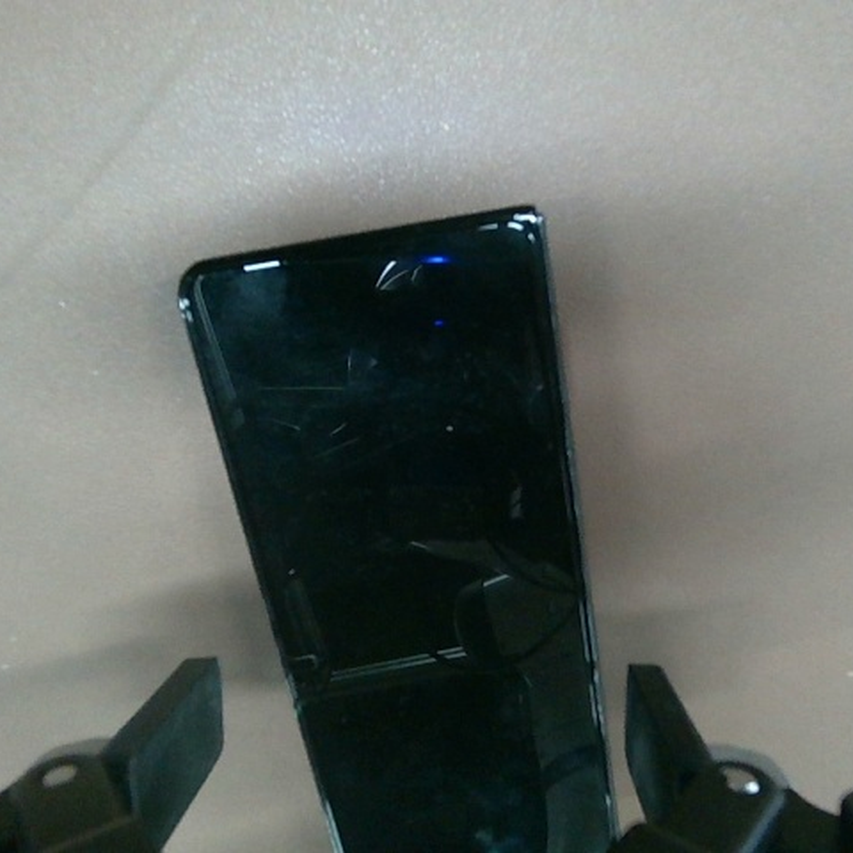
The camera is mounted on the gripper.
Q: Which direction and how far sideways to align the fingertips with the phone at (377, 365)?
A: left: 0.7 cm
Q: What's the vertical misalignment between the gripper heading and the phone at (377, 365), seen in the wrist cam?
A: up: 7.5 cm
